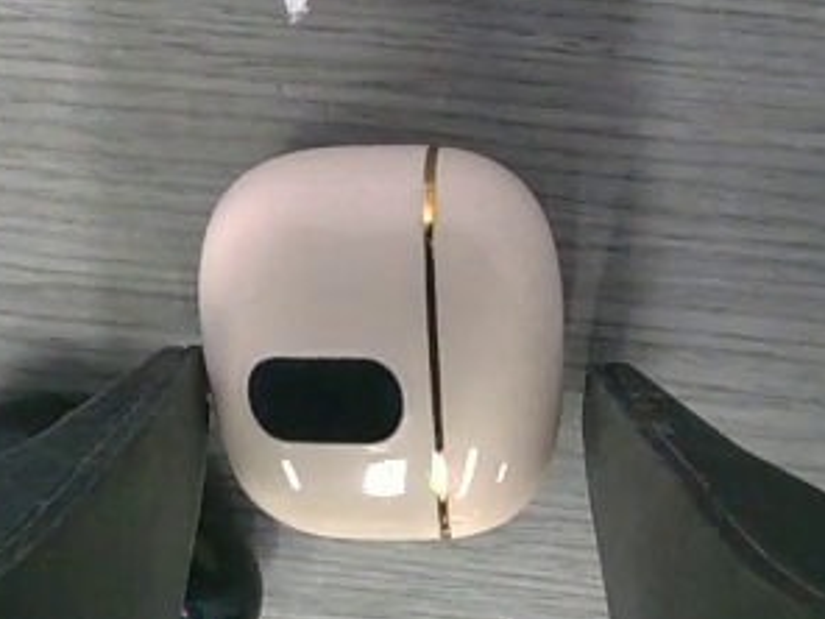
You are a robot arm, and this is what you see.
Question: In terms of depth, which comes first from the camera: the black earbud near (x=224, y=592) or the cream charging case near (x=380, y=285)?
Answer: The cream charging case.

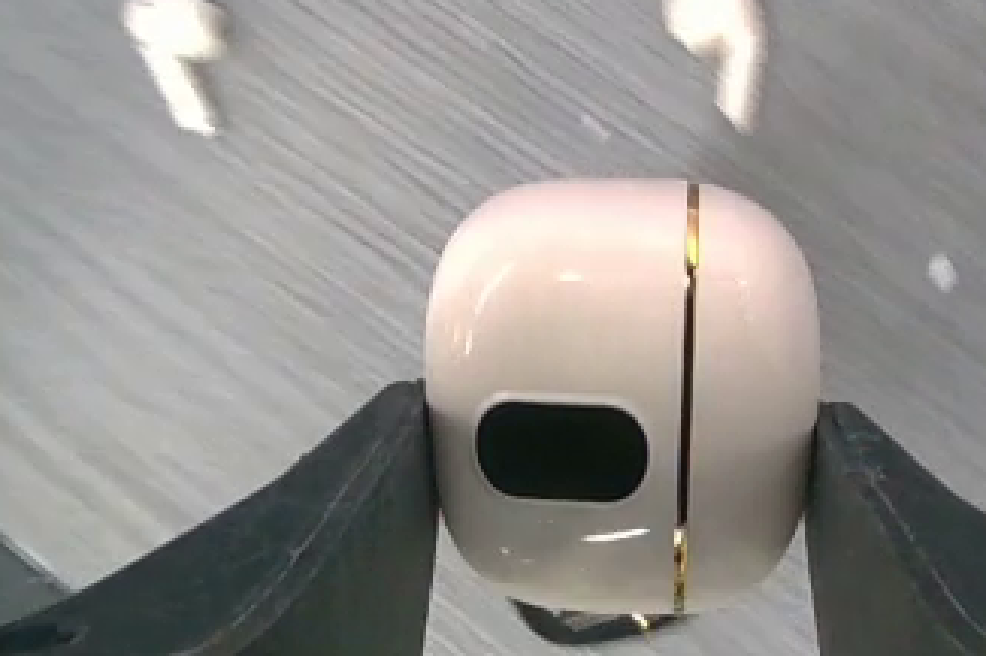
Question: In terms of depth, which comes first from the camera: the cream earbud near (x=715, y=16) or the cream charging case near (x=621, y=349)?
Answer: The cream charging case.

